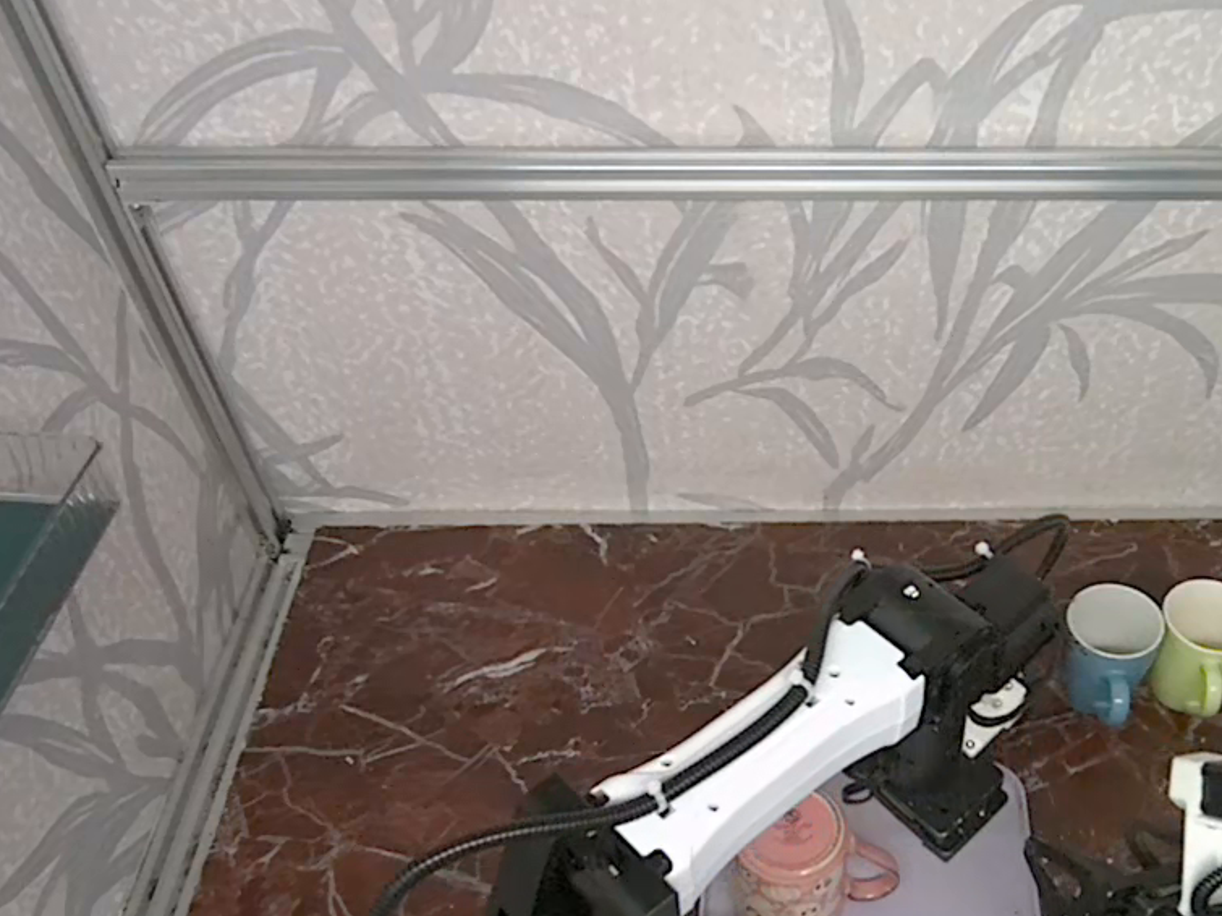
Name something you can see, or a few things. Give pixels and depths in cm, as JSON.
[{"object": "blue mug", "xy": [1115, 625], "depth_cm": 102.7}]
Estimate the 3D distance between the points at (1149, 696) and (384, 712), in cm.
70.2
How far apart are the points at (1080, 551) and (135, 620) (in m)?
0.896
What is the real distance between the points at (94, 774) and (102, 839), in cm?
6.0
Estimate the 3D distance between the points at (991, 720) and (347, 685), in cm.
64.1
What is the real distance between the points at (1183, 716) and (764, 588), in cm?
41.5
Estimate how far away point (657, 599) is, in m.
1.181
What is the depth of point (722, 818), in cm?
56.8
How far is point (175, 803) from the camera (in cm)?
108.5
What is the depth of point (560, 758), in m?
1.057
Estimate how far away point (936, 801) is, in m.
0.783
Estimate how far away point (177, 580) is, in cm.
111.7
